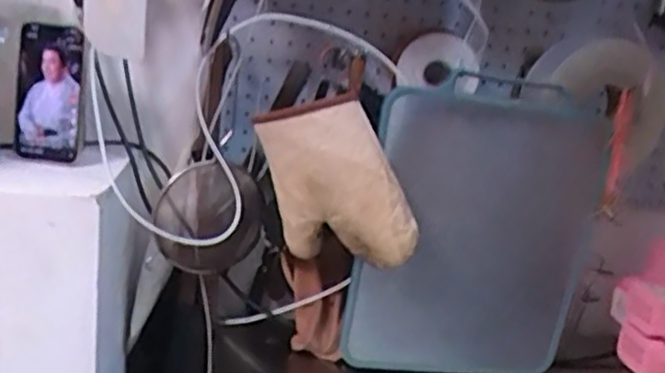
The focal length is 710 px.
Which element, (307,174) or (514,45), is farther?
(514,45)

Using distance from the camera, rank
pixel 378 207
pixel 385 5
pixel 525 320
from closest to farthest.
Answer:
1. pixel 378 207
2. pixel 525 320
3. pixel 385 5

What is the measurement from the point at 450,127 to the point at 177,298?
0.425 metres

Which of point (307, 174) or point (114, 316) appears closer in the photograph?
point (307, 174)

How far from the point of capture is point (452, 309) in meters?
0.903

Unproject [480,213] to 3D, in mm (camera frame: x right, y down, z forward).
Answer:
(179, 33, 855)

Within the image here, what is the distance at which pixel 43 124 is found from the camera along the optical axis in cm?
84.7

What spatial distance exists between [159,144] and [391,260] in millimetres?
389

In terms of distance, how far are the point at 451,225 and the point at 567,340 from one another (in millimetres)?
357

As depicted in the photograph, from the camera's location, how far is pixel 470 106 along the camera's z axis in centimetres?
80.7

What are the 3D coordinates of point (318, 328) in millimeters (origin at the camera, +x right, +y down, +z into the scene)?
(-18, 183, 909)

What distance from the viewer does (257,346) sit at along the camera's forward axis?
0.964m

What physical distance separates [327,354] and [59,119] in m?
0.440

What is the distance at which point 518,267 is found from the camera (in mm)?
853

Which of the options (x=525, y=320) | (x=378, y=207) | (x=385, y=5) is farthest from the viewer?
(x=385, y=5)

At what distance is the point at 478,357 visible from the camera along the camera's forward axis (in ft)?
2.962

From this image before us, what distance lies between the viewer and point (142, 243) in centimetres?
88.1

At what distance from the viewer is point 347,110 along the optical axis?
0.782m

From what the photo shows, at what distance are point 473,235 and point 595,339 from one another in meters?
0.311

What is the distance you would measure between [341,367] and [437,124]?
13.01 inches

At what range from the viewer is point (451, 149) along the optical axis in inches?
33.03

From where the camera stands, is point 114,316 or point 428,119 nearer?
point 428,119

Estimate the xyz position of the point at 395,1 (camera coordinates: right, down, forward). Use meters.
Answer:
(0.091, -0.268, 1.025)
